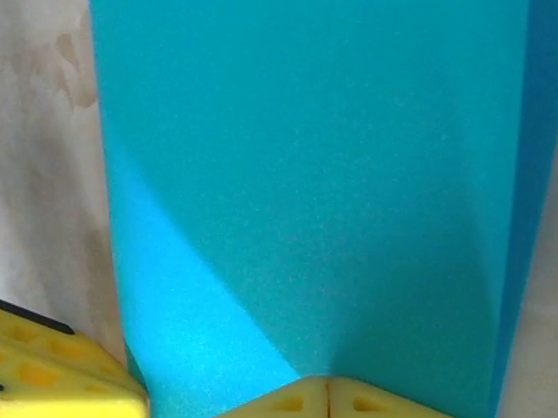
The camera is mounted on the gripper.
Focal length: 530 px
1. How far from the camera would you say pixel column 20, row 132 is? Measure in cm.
About 18.4 centimeters.
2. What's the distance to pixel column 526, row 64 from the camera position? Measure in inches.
Looks like 2.4 inches.
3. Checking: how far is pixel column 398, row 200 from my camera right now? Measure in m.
It's roughly 0.078 meters from the lens.
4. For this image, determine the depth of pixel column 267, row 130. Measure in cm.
Its depth is about 9.6 centimeters.
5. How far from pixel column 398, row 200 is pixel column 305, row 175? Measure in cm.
Approximately 1.9 centimeters.
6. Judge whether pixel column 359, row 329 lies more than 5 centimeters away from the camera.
Yes.
